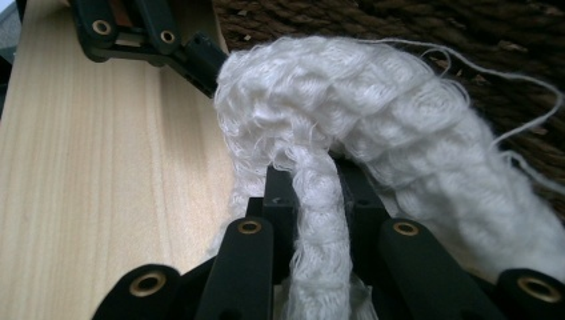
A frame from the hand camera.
The photo places the cloth at <347, 114> at a depth of 84 mm.
The photo places pixel <77, 108> at a depth of 159 mm.
The photo places pixel <128, 234> at a depth of 128 mm.
The photo places pixel <433, 244> at a depth of 63 mm.
The photo places pixel <212, 54> at a depth of 125 mm.
